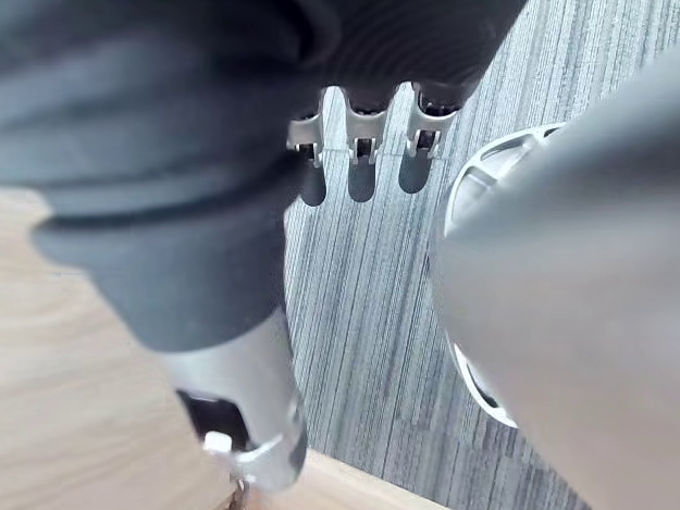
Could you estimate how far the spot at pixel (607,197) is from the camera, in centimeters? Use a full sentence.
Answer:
Looking through the camera, the spot at pixel (607,197) is about 11.3 centimetres away.
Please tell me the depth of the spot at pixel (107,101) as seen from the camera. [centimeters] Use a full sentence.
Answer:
The distance from the camera to the spot at pixel (107,101) is 3.5 centimetres.
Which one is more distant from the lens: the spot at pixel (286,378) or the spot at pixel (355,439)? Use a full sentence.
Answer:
For the spot at pixel (286,378) versus the spot at pixel (355,439), the deeper object is the spot at pixel (355,439).
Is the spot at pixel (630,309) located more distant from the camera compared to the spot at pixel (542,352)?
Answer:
no
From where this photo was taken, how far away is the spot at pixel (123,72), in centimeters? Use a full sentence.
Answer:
Relative to the camera, the spot at pixel (123,72) sits at a depth of 3.4 centimetres.
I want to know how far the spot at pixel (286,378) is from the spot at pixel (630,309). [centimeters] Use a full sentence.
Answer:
From the spot at pixel (286,378) to the spot at pixel (630,309) it is 10.1 centimetres.
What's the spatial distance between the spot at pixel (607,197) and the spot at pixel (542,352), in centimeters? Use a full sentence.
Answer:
distance from the spot at pixel (607,197) to the spot at pixel (542,352) is roughly 5.9 centimetres
